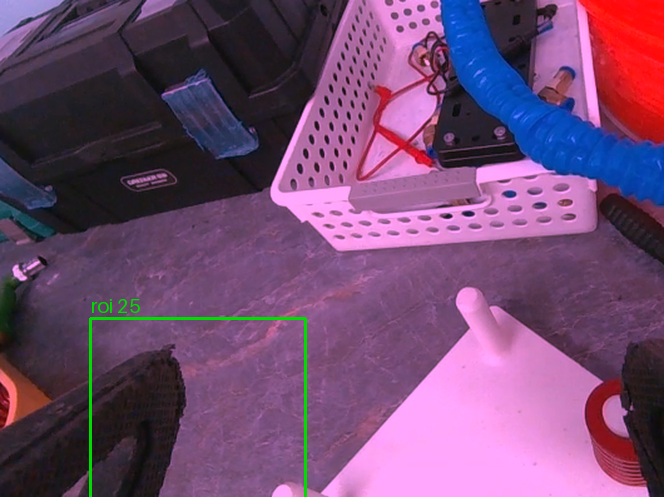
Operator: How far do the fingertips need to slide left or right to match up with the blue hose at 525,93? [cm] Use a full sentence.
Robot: With respect to the gripper tips, the lateral displacement of the blue hose at 525,93 is 7.0 cm to the right.
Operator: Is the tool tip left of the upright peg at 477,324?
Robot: yes
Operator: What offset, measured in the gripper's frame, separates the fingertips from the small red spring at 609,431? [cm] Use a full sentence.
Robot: The TCP reaches the small red spring at 609,431 after a tool-frame translation of 8.3 cm to the right, 8.6 cm down and 5.4 cm forward.
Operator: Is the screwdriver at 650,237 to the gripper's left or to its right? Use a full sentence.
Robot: From the hand's current position, the screwdriver at 650,237 is to the right.
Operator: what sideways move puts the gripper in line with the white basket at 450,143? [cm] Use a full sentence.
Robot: For the fingers to line up with the white basket at 450,143, the hand should shift 4.3 cm to the right.
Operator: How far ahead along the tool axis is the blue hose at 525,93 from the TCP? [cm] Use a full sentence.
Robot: The approach depth from the fingertips to the blue hose at 525,93 is about 18.5 cm.
